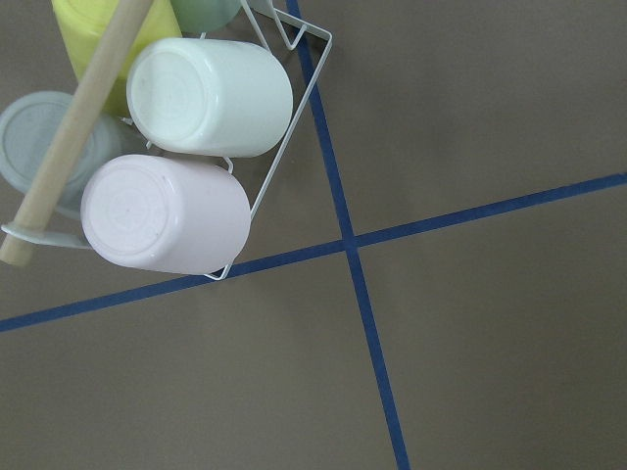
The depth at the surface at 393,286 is 38.3 centimetres.
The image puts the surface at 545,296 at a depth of 37.8 centimetres.
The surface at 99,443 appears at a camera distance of 38.5 centimetres.
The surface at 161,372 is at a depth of 38.7 centimetres.
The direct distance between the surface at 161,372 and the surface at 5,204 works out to 20.3 centimetres.
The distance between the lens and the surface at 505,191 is 38.4 centimetres.
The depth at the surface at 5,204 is 40.0 centimetres.
